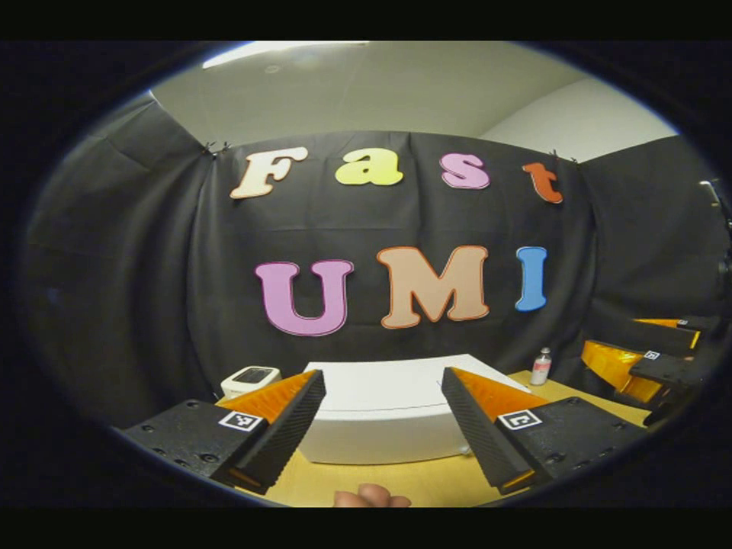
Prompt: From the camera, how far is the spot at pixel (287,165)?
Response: Close to 78.3 centimetres.

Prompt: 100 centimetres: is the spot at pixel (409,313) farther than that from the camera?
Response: nope

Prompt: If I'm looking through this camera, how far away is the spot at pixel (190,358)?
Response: Maybe 65.5 centimetres.

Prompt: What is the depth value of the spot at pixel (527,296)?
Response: Roughly 75.1 centimetres from the viewpoint.

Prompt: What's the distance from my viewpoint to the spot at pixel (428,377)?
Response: 48.1 centimetres, roughly.

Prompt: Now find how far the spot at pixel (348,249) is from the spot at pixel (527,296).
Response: Looks like 67.2 centimetres.

